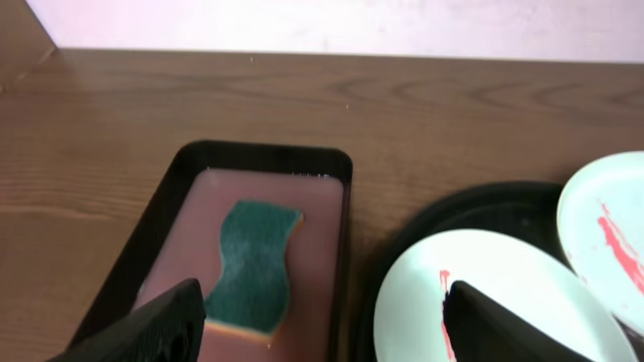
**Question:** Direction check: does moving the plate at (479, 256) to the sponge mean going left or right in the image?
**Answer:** left

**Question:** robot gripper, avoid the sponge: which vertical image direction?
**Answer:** up

